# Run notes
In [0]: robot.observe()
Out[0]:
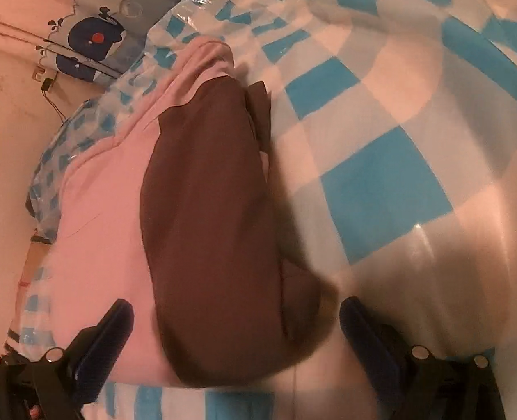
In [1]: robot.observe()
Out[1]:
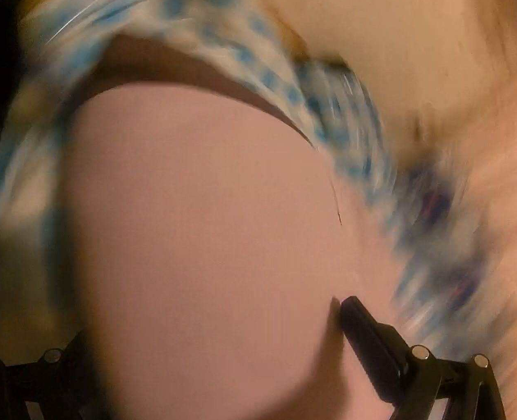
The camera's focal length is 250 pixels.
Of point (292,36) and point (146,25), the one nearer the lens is point (146,25).
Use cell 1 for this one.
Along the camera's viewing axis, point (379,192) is 816 millimetres out.
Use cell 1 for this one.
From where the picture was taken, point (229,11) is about 414 millimetres away.
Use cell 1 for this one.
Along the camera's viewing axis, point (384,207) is 819 millimetres out.
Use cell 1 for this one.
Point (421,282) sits 722 millimetres from the camera.
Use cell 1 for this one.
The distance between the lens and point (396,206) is 843 millimetres.
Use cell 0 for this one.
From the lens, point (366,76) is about 135 millimetres away.
